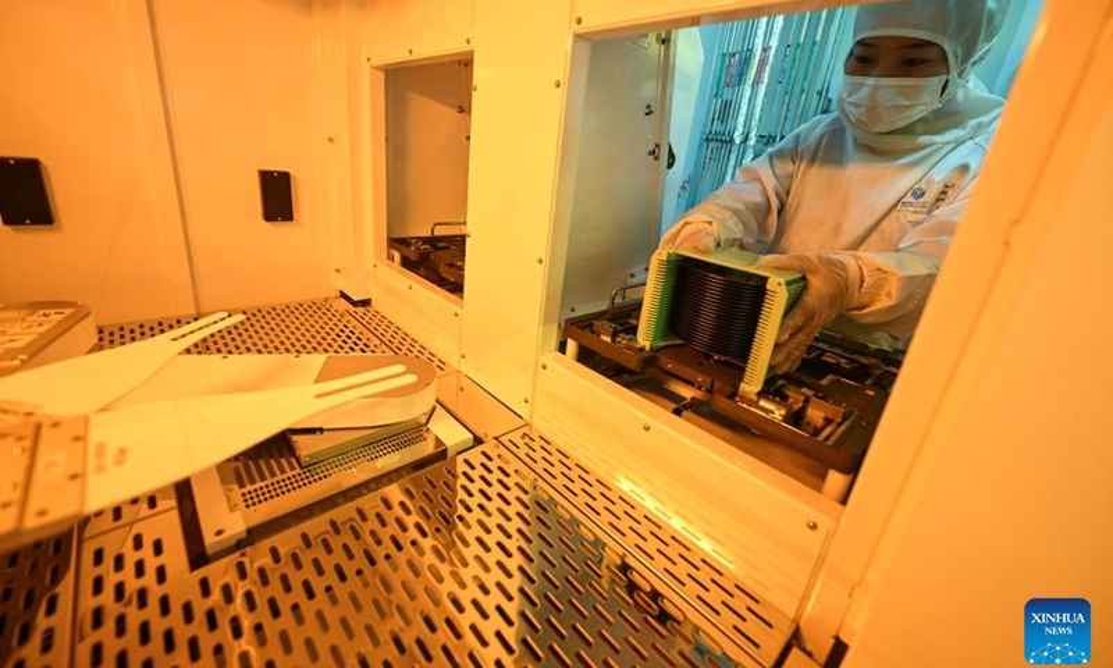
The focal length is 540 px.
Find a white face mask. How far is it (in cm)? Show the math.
Pixel: (889, 100)
Opposite edges: (842, 106), (942, 92)
Size in the image = √((942 - 842)² + (106 - 92)²) = 101 px
True size ≈ 14.0 cm
Depth = focal length · true size / size in the image = 540 · 14.0 / 101 = 74.9 cm
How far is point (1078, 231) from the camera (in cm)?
35.6
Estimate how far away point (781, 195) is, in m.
0.90
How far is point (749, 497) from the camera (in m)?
0.55
